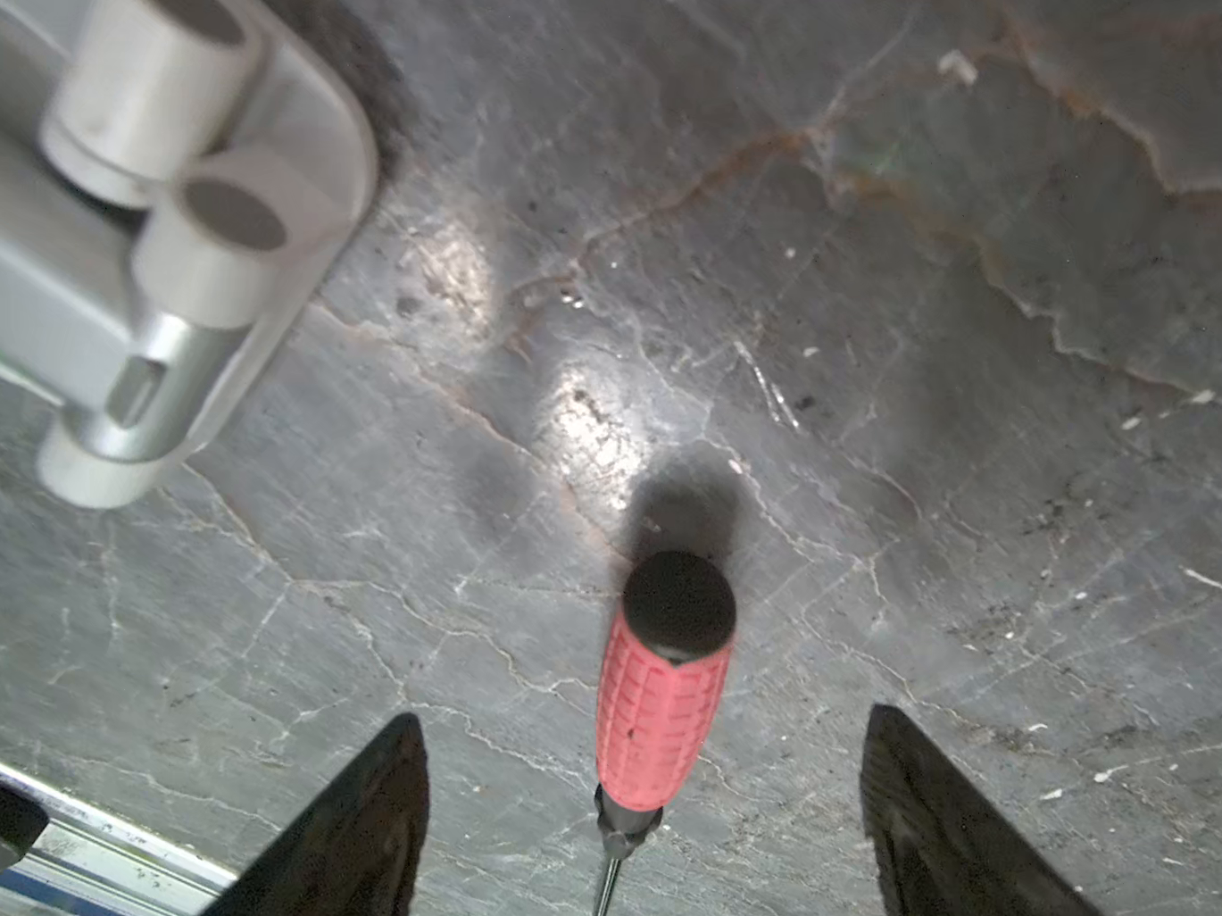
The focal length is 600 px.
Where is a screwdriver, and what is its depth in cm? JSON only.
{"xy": [673, 628], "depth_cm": 9.3}
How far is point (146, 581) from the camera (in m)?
0.12
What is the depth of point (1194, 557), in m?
0.11
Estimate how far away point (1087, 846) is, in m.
0.16
